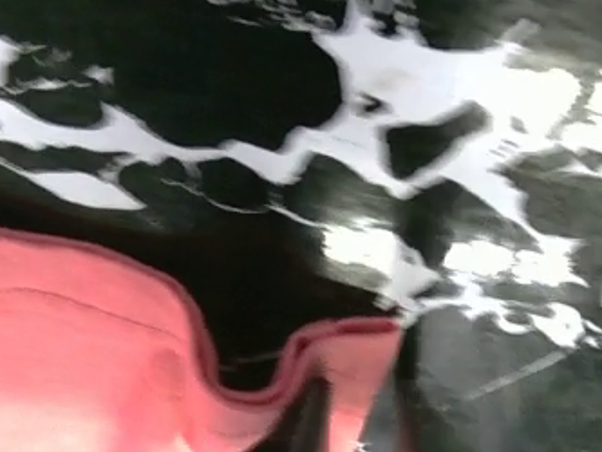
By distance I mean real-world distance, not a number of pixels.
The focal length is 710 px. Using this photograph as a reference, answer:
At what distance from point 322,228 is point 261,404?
0.138 ft

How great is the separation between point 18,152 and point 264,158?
0.038 metres

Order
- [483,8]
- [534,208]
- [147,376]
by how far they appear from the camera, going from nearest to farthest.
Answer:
[483,8] < [534,208] < [147,376]

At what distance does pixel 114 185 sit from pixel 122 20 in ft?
0.090

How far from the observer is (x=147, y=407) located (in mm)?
148

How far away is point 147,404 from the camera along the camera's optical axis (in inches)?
5.77

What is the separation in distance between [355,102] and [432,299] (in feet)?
0.141

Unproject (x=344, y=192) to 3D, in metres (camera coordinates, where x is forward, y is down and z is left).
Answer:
(0.116, -0.005, -0.007)

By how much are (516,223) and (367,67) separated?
0.038 metres

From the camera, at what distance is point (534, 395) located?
0.147 meters

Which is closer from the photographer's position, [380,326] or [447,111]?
[447,111]

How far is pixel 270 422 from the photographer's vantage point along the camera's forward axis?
0.140m

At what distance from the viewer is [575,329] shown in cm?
13.4

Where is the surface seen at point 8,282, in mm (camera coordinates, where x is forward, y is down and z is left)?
(126, 10, 50)

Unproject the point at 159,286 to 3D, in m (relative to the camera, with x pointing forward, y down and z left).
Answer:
(0.126, 0.011, 0.024)

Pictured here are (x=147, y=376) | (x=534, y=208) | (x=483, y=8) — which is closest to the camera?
(x=483, y=8)

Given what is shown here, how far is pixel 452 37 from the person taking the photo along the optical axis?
9.9 cm

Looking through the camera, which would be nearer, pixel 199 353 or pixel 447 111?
pixel 447 111

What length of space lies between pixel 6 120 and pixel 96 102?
0.047 ft

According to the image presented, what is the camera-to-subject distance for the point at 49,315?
0.130 m

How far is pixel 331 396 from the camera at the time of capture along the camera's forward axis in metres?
0.141

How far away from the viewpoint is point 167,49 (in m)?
0.103
